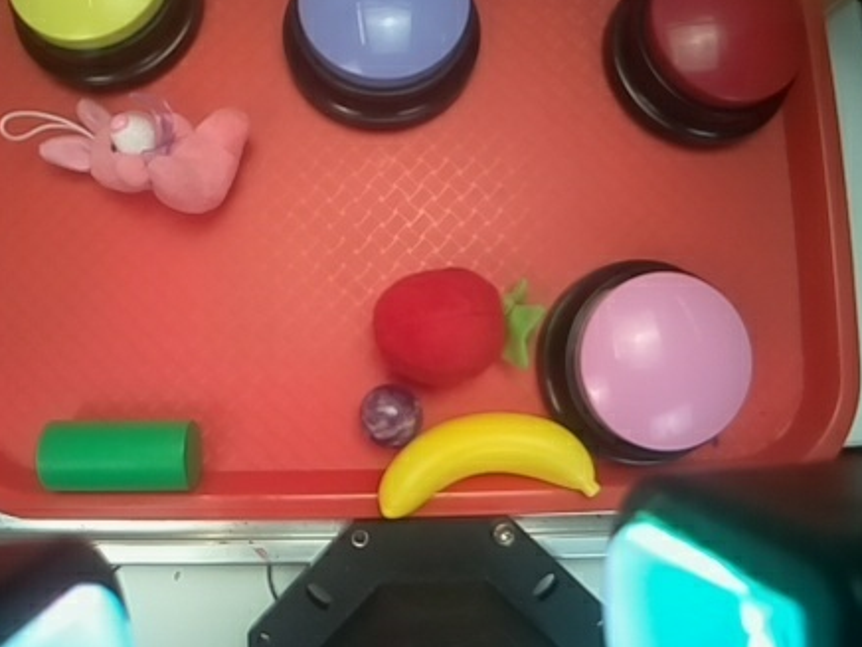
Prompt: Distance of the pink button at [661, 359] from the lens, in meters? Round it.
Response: 0.25 meters

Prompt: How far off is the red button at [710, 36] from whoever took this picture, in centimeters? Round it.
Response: 26 centimeters

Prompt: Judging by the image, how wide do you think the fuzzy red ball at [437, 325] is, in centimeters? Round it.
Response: 5 centimeters

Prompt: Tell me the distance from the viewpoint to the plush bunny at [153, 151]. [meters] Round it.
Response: 0.26 meters

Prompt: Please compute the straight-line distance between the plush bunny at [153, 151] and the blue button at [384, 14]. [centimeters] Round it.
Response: 11 centimeters

